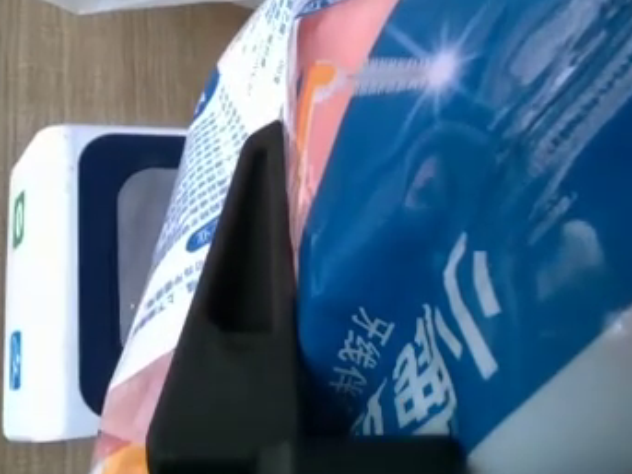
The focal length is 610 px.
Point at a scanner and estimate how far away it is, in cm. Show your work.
Location: (70, 296)
Endpoints: (23, 442), (106, 126)
Size in the image = √((106 - 23)² + (442 - 126)²) = 327 px
Real size ≈ 9.6 cm
Distance from the camera = focal length · real size / size in the image = 610 · 9.6 / 327 = 17.9 cm
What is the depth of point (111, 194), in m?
0.18
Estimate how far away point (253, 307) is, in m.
0.08
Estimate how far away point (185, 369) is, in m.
0.07
